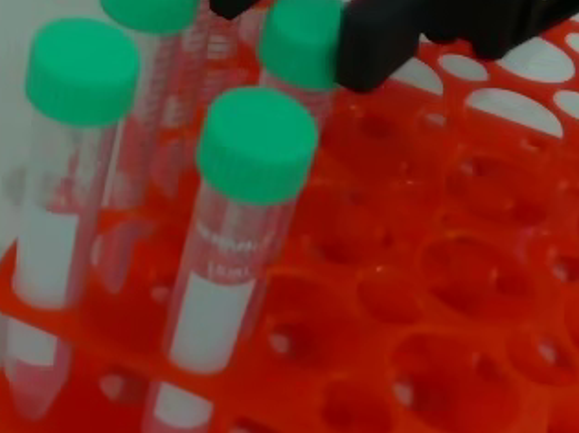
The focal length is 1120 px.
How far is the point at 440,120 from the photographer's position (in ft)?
1.08

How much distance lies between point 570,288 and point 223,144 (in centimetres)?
12.6

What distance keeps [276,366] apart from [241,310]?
22 mm

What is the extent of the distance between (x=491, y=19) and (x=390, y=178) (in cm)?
8.6

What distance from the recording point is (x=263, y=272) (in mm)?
230

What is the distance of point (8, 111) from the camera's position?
36.8cm

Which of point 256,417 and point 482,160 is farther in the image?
point 482,160

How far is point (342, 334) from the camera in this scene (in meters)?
0.26

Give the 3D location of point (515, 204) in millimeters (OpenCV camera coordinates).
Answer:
(60, -3, 312)

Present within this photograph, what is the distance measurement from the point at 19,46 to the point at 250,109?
0.699 feet

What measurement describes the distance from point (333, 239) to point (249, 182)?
87 millimetres

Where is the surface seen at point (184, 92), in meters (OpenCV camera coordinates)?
(-0.026, -0.030, 0.272)

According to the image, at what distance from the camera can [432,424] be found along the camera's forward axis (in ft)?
0.85

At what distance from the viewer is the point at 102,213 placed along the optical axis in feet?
0.84

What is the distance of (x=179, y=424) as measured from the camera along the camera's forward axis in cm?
25.5

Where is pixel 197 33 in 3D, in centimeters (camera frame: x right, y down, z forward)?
(-2.1, -4.3, 26.0)

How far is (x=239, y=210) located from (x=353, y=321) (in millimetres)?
65

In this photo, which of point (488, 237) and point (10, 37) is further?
point (10, 37)

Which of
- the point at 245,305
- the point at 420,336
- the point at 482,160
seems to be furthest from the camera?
the point at 482,160

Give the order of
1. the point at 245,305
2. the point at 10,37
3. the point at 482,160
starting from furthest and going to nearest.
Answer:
the point at 10,37, the point at 482,160, the point at 245,305

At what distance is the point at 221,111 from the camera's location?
203 millimetres

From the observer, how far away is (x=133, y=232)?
10.39 inches
